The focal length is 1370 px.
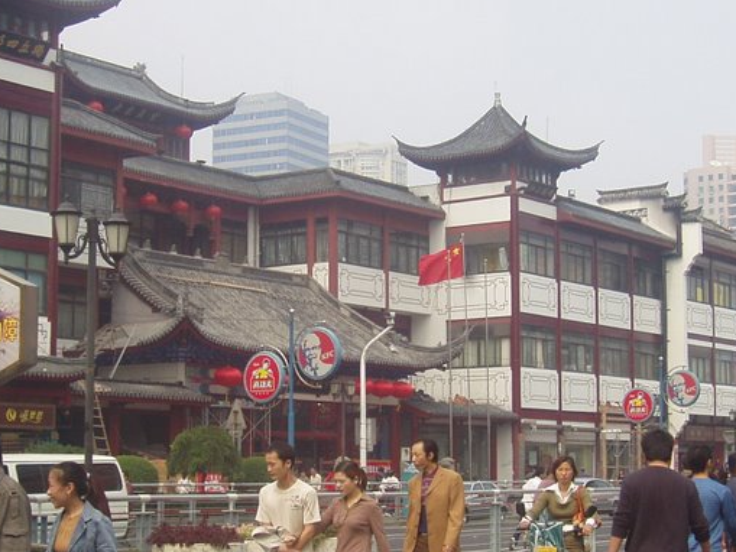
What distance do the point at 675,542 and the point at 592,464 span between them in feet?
144

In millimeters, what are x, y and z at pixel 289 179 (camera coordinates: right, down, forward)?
(-2712, -3323, 47644)

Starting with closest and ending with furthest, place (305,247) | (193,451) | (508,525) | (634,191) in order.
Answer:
(508,525)
(193,451)
(305,247)
(634,191)

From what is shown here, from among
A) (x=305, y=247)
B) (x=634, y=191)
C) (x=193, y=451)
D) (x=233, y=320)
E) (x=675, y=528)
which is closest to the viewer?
(x=675, y=528)

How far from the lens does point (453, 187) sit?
5140 cm

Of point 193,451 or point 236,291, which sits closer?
point 193,451

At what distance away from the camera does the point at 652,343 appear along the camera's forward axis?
5657 cm

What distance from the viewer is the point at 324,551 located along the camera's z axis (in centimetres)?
2074

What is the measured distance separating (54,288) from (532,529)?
2472cm

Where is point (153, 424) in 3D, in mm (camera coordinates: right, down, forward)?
(-5745, 3977, 36463)

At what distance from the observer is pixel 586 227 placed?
2070 inches

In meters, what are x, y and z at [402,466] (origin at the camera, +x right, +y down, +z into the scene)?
(1.06, 5.80, 41.56)

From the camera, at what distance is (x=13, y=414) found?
1262 inches

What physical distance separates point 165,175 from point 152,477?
16.3 metres

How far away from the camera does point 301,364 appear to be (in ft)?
113

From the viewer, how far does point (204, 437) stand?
27807mm

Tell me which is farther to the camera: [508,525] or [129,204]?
[129,204]

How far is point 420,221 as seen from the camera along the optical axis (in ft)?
166

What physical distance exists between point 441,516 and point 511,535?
11.8 metres

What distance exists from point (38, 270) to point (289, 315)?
7.03 m

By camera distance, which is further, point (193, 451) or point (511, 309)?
point (511, 309)

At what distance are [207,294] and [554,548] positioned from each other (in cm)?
2914

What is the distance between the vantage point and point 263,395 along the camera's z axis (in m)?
32.3
